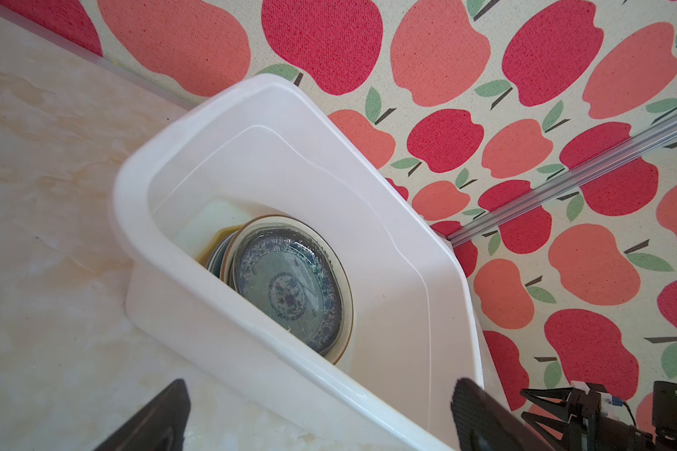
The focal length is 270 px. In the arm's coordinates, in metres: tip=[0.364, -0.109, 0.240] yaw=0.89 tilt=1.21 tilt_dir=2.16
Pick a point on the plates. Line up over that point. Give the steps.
Plates: at (289, 284)
Spot straight below the gripper: (160, 426)
Error right in the image ~ 0.086 m
Error up in the image ~ 0.134 m
Image right, in the arm's axes = (cos(yaw), sin(yaw)) = (cos(0.89), sin(0.89)) = (0.629, 0.777)
Image up, in the arm's axes = (-sin(yaw), cos(yaw)) = (-0.777, 0.629)
Move = error right * image right + error up * image up = 0.086 * (0.629, 0.777) + 0.134 * (-0.777, 0.629) = (-0.050, 0.151) m
New position = tip + move = (0.364, -0.109) + (-0.050, 0.151) = (0.314, 0.042) m
Length of the move = sqrt((-0.050)**2 + 0.151**2) = 0.159 m
Already lined up (within 0.02 m)? 0.159 >= 0.02, so no
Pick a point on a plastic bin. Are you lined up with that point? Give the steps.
Plastic bin: at (423, 266)
Spot straight below the gripper: (160, 426)
Error right in the image ~ 0.234 m
Error up in the image ~ 0.169 m
Image right, in the arm's axes = (cos(yaw), sin(yaw)) = (cos(0.89), sin(0.89)) = (0.629, 0.777)
Image up, in the arm's axes = (-sin(yaw), cos(yaw)) = (-0.777, 0.629)
Move = error right * image right + error up * image up = 0.234 * (0.629, 0.777) + 0.169 * (-0.777, 0.629) = (0.016, 0.288) m
New position = tip + move = (0.364, -0.109) + (0.016, 0.288) = (0.380, 0.179) m
Length of the move = sqrt(0.016**2 + 0.288**2) = 0.288 m
Lined up (within 0.02 m)? 0.288 >= 0.02, so no
